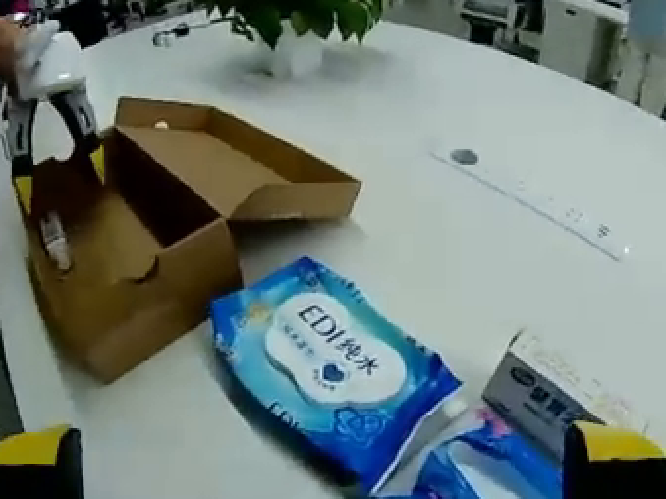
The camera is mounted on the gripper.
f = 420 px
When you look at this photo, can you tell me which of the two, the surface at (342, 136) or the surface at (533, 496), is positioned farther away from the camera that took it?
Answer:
The surface at (342, 136)
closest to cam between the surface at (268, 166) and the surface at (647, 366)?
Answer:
The surface at (647, 366)
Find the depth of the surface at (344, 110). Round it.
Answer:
66 cm
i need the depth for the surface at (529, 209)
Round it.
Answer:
46 cm
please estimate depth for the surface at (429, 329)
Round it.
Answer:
34 cm
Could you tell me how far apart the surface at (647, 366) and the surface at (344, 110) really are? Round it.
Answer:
57 cm
